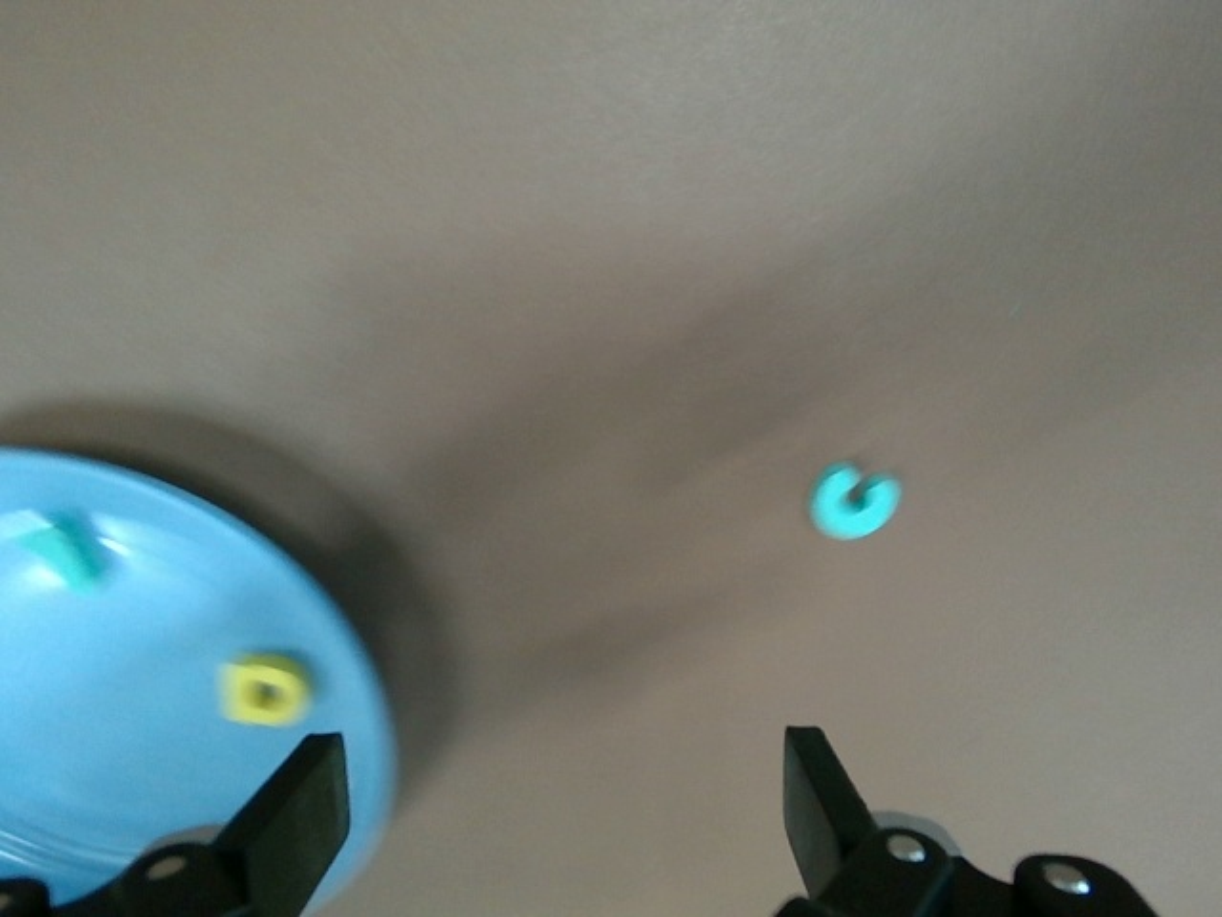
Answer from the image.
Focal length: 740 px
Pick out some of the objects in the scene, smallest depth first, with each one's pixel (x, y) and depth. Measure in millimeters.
1. teal plastic piece: [844, 505]; 242 mm
2. blue plate: [132, 606]; 244 mm

